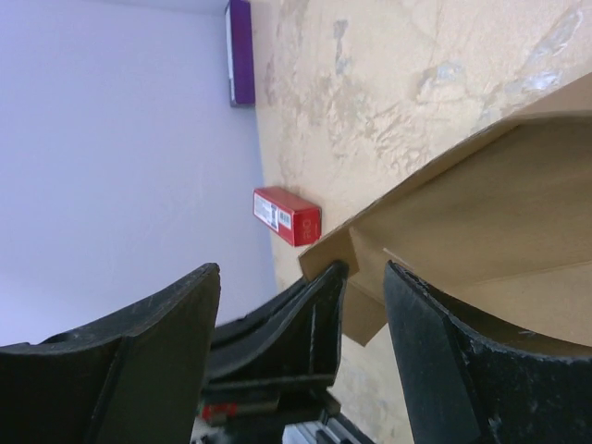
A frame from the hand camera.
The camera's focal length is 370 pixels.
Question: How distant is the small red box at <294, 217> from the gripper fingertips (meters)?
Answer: About 0.313 m.

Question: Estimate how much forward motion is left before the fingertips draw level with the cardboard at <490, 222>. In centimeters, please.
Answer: Around 6.0 cm to go.

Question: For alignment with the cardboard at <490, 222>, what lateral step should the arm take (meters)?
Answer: Something like 0.114 m to the right.

